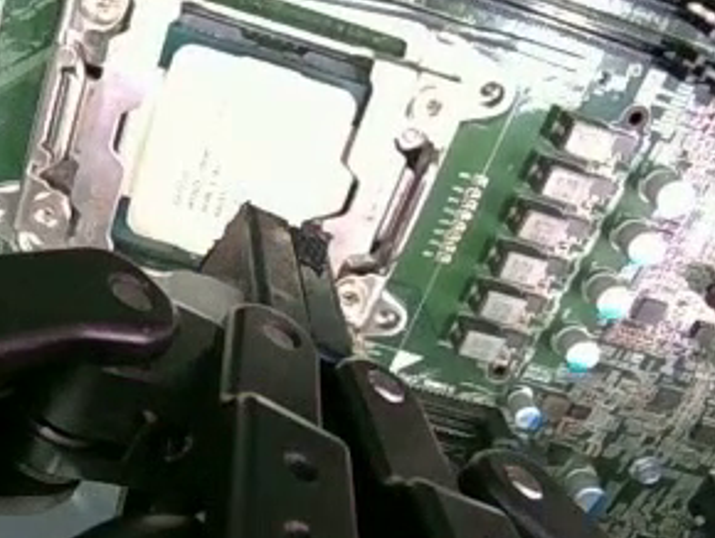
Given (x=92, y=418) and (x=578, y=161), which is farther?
(x=578, y=161)

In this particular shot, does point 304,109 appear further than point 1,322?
Yes

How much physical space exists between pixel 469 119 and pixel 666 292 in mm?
66

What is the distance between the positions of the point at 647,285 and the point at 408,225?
0.062 metres

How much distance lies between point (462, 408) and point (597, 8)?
96 mm

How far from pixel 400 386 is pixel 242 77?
8.8 centimetres

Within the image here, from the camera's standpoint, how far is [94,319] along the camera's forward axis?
0.330ft

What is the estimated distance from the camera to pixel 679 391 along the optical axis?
0.834 ft

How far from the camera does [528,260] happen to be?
0.224 m

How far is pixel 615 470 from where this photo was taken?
0.264 metres

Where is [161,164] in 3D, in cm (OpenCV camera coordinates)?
(-4.1, -2.2, 20.0)

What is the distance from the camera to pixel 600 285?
0.231 meters

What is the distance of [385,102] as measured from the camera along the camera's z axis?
0.662 ft

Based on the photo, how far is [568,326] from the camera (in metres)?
0.241

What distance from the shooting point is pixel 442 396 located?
9.64 inches

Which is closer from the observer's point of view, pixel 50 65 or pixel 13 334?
pixel 13 334

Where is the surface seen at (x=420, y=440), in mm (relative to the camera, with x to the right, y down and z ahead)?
(7, 20, 118)

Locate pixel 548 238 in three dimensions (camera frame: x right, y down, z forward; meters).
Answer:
(0.040, -0.006, 0.223)

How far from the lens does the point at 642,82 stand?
217mm

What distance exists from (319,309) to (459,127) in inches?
3.47

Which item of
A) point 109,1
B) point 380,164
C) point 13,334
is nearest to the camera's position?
point 13,334

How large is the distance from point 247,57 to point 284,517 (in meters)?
0.128

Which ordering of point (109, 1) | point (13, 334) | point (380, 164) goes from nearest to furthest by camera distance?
point (13, 334) < point (109, 1) < point (380, 164)
